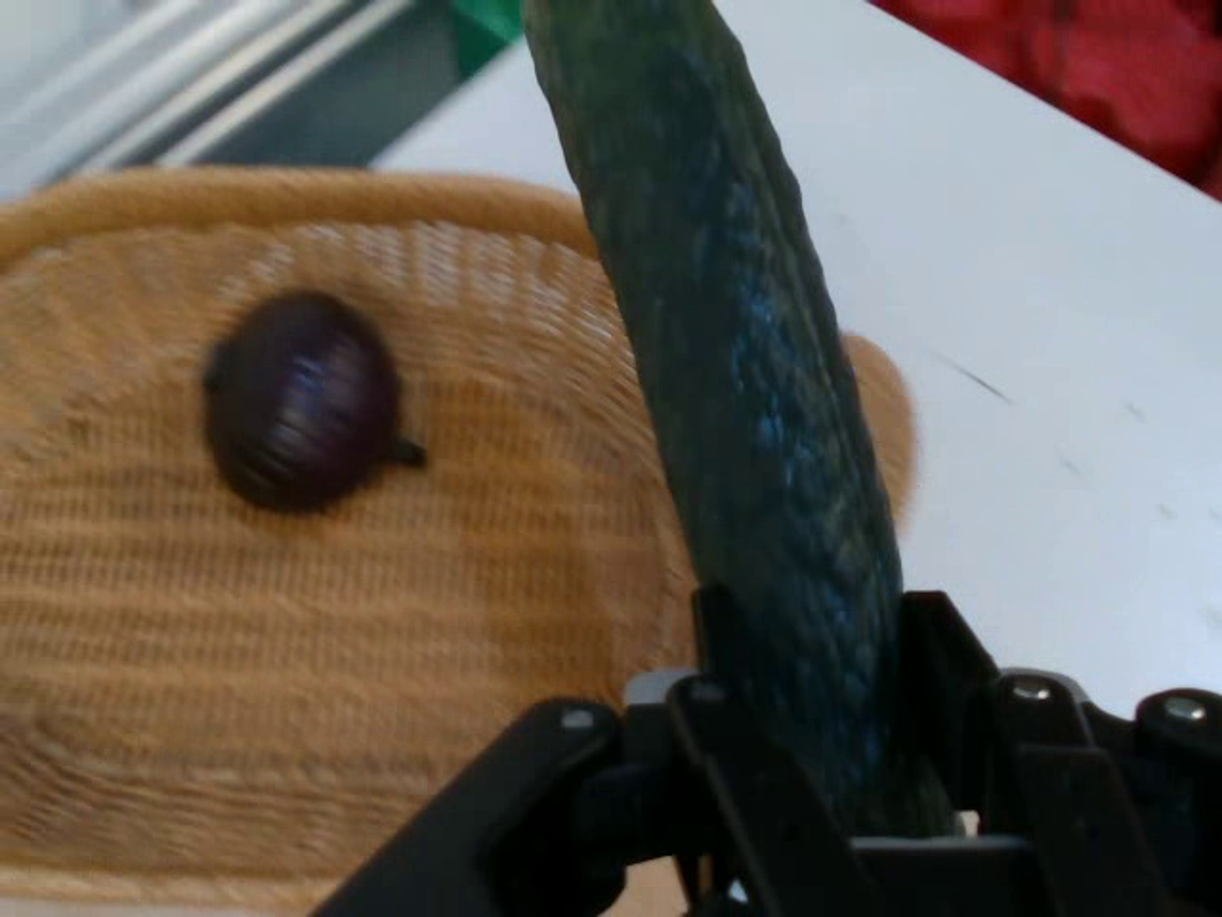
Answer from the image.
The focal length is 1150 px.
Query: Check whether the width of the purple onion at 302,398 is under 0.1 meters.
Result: Yes
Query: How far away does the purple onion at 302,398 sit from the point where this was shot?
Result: 0.399 meters
